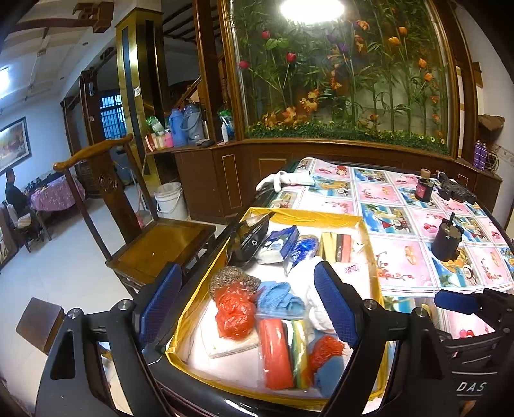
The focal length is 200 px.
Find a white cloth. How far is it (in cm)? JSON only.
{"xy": [288, 178], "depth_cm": 54.0}
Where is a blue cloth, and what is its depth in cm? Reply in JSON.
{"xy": [275, 296], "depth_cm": 20.1}
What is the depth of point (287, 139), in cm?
133.8
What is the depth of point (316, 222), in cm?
36.3
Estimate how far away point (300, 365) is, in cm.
14.2
